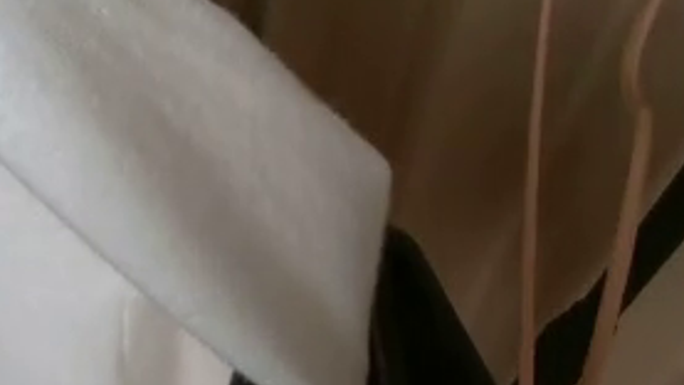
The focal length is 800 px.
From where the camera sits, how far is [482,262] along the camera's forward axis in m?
0.916

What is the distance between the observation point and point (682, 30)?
59.4 centimetres

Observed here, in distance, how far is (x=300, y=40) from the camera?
81.1 centimetres

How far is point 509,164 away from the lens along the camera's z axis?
2.599 feet

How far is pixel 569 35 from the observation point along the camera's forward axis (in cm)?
68.2

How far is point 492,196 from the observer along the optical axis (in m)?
0.833

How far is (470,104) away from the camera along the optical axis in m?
0.753

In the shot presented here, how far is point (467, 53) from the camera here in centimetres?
70.7
